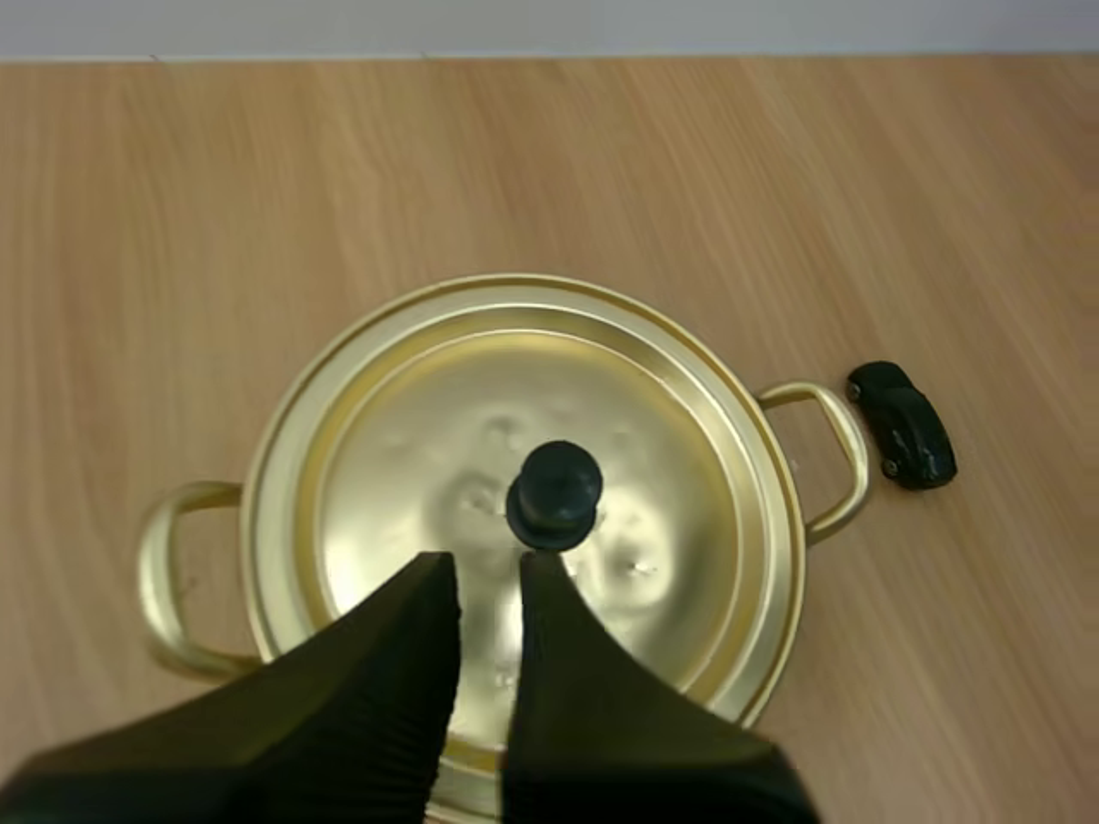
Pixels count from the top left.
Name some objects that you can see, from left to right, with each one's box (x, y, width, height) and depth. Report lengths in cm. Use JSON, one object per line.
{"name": "gold metal pot", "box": [139, 275, 730, 546], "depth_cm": 20.8}
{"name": "black toy car", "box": [847, 360, 109, 129], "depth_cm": 30.6}

